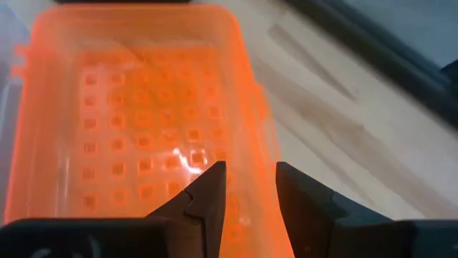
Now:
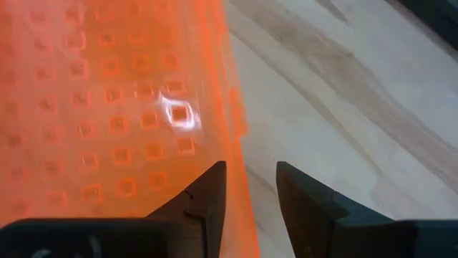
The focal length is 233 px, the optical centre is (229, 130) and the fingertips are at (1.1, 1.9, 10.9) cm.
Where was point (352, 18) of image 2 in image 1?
[359, 97]
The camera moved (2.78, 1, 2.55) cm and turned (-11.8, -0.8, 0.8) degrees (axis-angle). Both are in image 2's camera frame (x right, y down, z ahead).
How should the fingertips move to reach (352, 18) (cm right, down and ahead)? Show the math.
Match in image 1: (359, 97)
Lens distortion: small
With the camera's turn undone = (359, 97) rotated by (11.8, 0.8, -0.8) degrees = (370, 43)
Disparity in y = 43 - 18 = 25 px
Pixels from centre = 43 - 130 = -87 px
Depth = (focal length * move down - pixels from centre * move ahead) / disparity = (233 * 1 - (-87) * 2.55) / 25 = (233 - (-221.85)) / 25 = 454.85 / 25 = 18.2 cm
Right of the camera ~ 9.7 cm
Down from the camera ~ -8.9 cm
From the fingertips = (right, down, depth) - fingertips = (9.7, -8.9, 18.2) - (1.1, 1.9, 10.9) = (8.6, -10.8, 7.3) cm
Is that point where the fingertips would close? no
